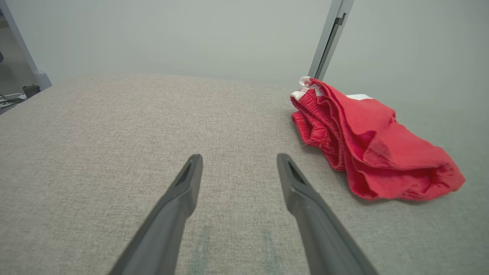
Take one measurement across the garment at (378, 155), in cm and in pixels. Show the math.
True size ≈ 18.2 cm
Edges: (297, 91), (432, 198)
Apparent size = √((432 - 297)² + (198 - 91)²) = 172 px
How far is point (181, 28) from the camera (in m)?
0.566
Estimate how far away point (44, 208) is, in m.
0.146
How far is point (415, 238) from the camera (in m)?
0.160
